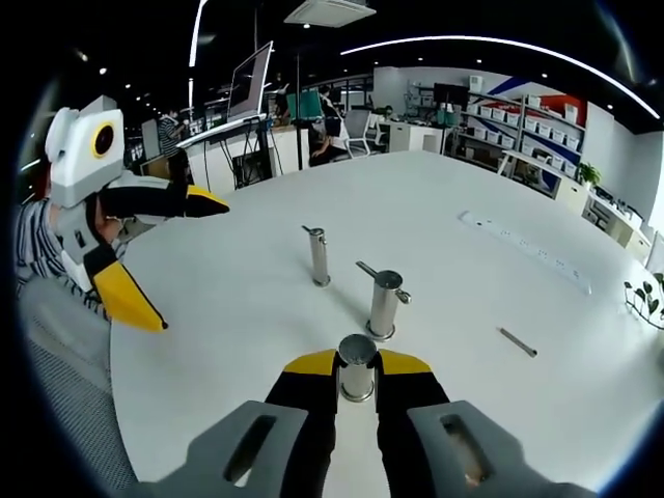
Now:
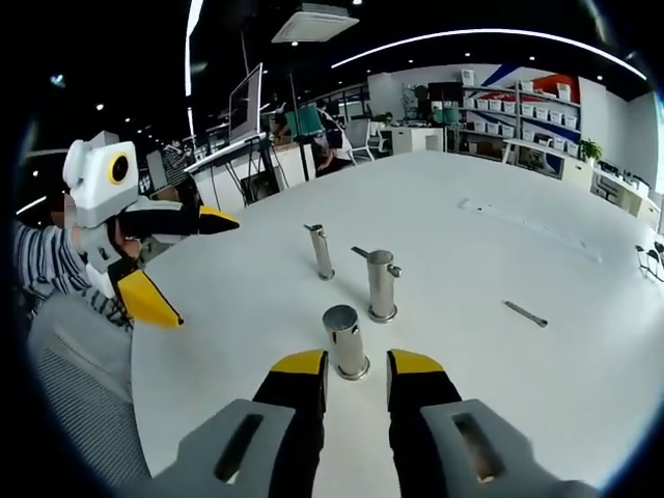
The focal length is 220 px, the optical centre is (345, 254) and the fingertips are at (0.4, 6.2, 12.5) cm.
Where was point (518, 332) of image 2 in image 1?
[509, 361]
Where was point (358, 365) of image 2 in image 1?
[363, 389]
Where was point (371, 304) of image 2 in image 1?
[370, 321]
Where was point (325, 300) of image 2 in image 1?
[318, 309]
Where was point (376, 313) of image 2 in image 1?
[374, 331]
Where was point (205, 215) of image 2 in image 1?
[194, 196]
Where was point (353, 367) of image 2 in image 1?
[358, 390]
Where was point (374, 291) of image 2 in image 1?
[376, 310]
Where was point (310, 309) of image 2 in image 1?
[303, 318]
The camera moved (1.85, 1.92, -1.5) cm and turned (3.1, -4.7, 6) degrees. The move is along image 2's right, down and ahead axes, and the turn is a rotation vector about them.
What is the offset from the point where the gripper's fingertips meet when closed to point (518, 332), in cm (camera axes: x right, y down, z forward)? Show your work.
Match in image 1: (509, 361)
Lens distortion: too large to triangulate
Depth ~ 14.0 cm
Right of the camera ~ 15.2 cm
Down from the camera ~ 6.9 cm
From the fingertips = (right, down, depth) - fingertips = (15.2, 6.9, 14.0) - (0.4, 6.2, 12.5) = (14.8, 0.7, 1.5) cm
Between the fingers? no
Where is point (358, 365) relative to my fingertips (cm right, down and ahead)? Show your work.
Match in image 1: (363, 389)
Lens distortion: too large to triangulate
Depth ~ 13.6 cm
Right of the camera ~ 0.9 cm
Down from the camera ~ 7.6 cm
From the fingertips = (right, down, depth) - fingertips = (0.9, 7.6, 13.6) - (0.4, 6.2, 12.5) = (0.5, 1.4, 1.1) cm
Between the fingers? maybe
